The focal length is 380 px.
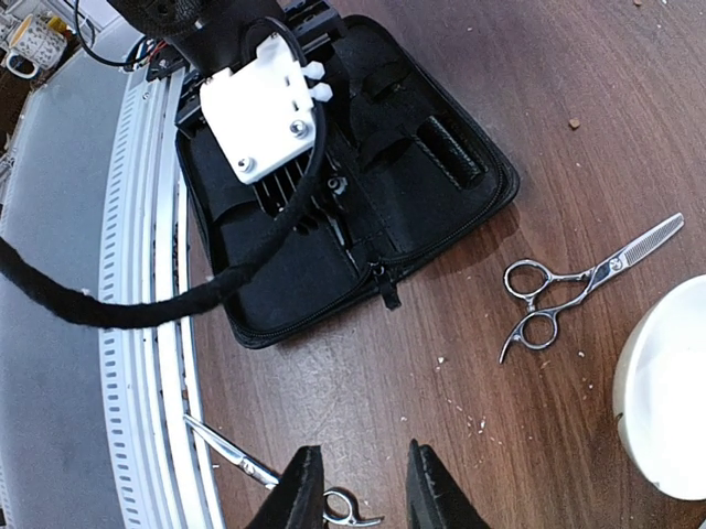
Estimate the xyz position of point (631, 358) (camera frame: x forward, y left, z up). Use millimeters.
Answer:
(139, -128, -45)

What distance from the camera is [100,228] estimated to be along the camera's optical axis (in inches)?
13.55

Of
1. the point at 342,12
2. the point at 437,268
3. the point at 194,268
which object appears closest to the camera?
the point at 437,268

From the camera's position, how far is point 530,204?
23.2 cm

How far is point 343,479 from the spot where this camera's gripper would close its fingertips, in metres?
0.156

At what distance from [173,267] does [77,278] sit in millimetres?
158

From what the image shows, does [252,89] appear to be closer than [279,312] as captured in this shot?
Yes

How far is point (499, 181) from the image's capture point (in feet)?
0.703

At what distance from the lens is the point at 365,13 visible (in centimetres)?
32.0

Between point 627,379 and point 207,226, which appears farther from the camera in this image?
point 207,226

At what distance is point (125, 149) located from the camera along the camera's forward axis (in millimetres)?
366

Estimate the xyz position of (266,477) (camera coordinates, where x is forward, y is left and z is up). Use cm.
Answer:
(23.0, 6.5, -15.3)

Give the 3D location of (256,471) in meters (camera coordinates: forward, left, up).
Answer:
(0.232, 0.073, -0.150)

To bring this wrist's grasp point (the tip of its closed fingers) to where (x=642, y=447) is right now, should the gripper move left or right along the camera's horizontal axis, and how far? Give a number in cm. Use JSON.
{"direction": "right", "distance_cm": 13.4}

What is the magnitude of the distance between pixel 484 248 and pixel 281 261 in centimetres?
13.5

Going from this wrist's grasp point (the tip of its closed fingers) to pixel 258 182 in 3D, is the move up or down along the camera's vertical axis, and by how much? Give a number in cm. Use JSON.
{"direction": "up", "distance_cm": 8.5}

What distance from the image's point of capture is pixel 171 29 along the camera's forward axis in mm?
133

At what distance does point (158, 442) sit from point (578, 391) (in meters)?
0.323

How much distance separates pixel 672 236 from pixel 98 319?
30.7 centimetres

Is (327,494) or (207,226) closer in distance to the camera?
(327,494)

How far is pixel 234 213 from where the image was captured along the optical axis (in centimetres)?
26.5

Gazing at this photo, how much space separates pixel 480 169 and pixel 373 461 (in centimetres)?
19.7

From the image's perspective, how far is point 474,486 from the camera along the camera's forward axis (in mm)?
197

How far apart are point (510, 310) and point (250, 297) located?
0.168 m

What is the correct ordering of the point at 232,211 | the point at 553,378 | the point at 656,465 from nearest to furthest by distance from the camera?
1. the point at 656,465
2. the point at 553,378
3. the point at 232,211

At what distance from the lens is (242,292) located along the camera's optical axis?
0.244 m

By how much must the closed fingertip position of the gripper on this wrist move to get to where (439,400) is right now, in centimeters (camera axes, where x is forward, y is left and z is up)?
(12.5, -4.8, -3.1)
